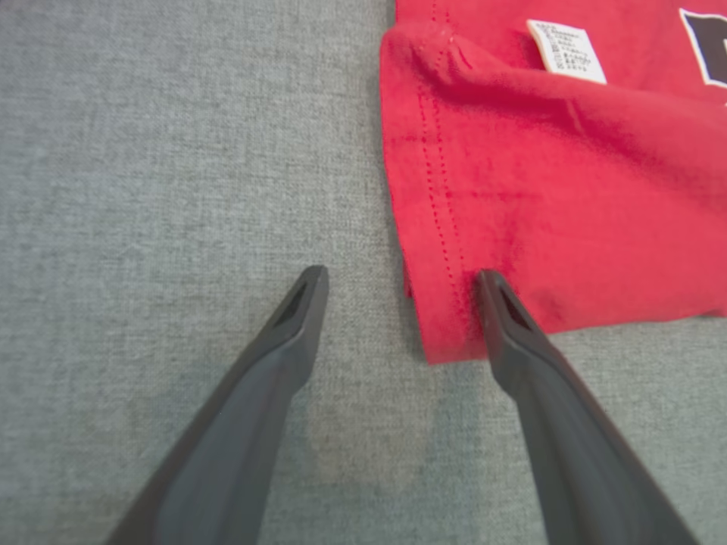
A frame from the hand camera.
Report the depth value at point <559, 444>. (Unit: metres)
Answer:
0.062
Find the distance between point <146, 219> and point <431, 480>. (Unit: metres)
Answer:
0.102
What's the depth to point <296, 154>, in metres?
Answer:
0.105
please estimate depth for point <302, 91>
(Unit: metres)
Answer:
0.109
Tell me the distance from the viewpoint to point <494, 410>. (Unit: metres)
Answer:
0.106
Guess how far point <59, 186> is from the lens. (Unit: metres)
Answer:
0.093
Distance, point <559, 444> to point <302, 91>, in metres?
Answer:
0.109
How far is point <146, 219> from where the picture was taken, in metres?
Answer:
0.096
